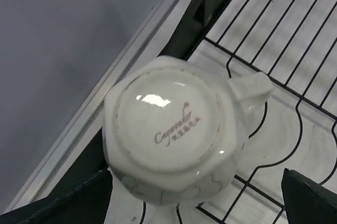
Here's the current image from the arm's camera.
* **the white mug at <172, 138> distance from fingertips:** 3.7 cm
